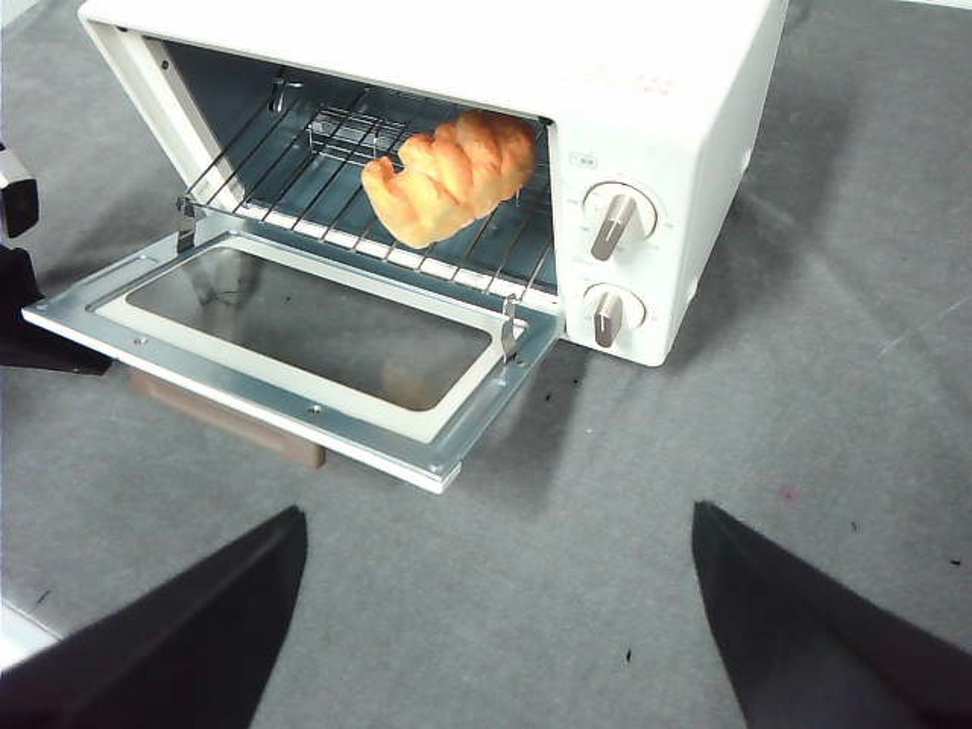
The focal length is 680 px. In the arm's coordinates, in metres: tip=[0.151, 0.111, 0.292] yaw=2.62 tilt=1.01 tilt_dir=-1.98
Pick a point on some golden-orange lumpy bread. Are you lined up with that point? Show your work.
Golden-orange lumpy bread: at (451, 178)
Spot straight below the gripper: below the image
Gap right in the image ≈ -0.050 m
Gap up in the image ≈ 0.259 m
Image right, in the arm's axes = (cos(yaw), sin(yaw)) = (cos(2.62), sin(2.62)) = (-0.867, 0.498)
Image up, in the arm's axes = (-sin(yaw), cos(yaw)) = (-0.498, -0.867)
Move = gap right · image right + gap up · image up = -0.050 · (-0.867, 0.498) + 0.259 · (-0.498, -0.867) = (-0.086, -0.249) m
Goal = tip + move = (0.151, 0.111) + (-0.086, -0.249) = (0.065, -0.138) m
Distance to move = √((-0.086)² + (-0.249)²) = 0.263 m
Lined up (within 0.02 m)? 0.263 ≥ 0.02, so no
